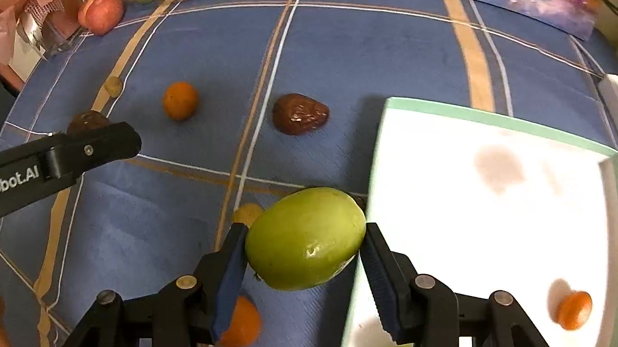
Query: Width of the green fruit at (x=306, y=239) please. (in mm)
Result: My estimate is 47 mm.
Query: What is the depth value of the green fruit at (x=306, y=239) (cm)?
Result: Depth: 9.1 cm.
